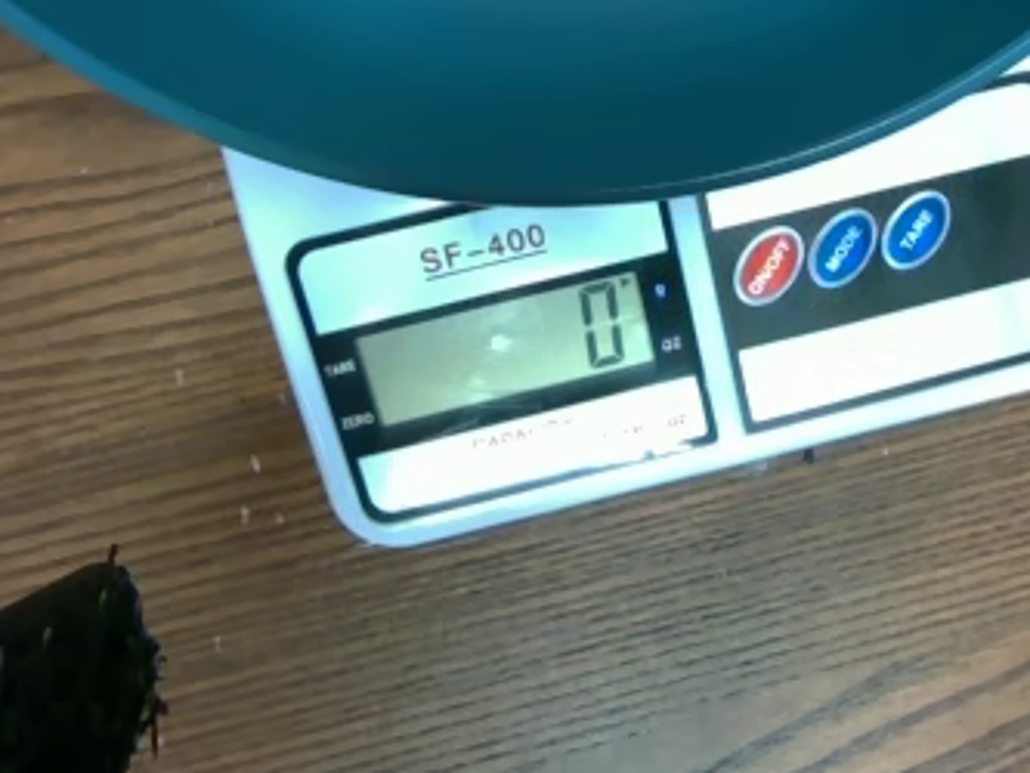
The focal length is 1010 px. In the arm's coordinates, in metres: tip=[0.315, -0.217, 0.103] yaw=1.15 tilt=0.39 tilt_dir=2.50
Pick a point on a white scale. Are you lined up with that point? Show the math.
White scale: at (555, 357)
Spot straight below the gripper: (593, 413)
Offset right in the picture ≈ -0.007 m
Offset up in the picture ≈ 0.011 m
Picture right, in the arm's axes = (cos(yaw), sin(yaw)) = (cos(1.15), sin(1.15)) = (0.408, 0.913)
Picture up, in the arm's axes = (-sin(yaw), cos(yaw)) = (-0.913, 0.408)
Move = offset right × picture right + offset up × picture up = -0.007 × (0.408, 0.913) + 0.011 × (-0.913, 0.408) = (-0.013, -0.002) m
New position = tip + move = (0.315, -0.217) + (-0.013, -0.002) = (0.302, -0.219) m
Distance to move = √((-0.013)² + (-0.002)²) = 0.013 m
Lined up (within 0.02 m)? 0.013 < 0.02, so yes
